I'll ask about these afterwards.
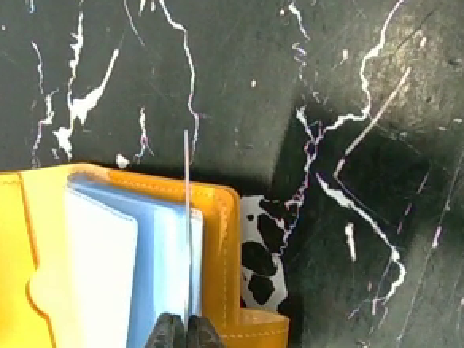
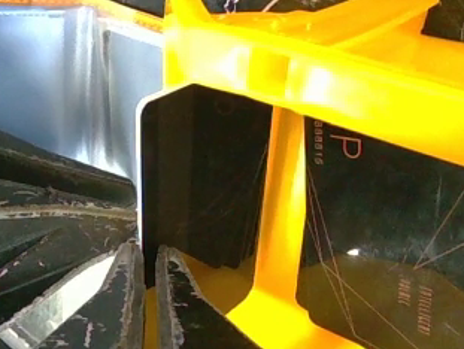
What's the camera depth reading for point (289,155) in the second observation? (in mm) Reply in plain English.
Estimated at 190 millimetres.
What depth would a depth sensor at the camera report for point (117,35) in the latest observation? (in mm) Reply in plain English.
That's 207 millimetres.
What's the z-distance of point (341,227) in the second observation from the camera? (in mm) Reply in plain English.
That's 190 millimetres.
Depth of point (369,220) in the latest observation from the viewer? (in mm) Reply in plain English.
Looks like 184 millimetres.
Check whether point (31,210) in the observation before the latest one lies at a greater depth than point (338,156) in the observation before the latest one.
yes
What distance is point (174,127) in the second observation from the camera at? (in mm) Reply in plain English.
The depth is 127 millimetres.
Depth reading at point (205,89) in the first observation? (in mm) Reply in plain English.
Roughly 200 millimetres from the viewpoint.
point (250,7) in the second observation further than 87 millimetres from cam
yes
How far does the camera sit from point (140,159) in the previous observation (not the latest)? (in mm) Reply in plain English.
That's 222 millimetres.
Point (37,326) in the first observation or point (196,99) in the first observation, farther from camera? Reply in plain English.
Point (37,326) in the first observation is the more distant one.
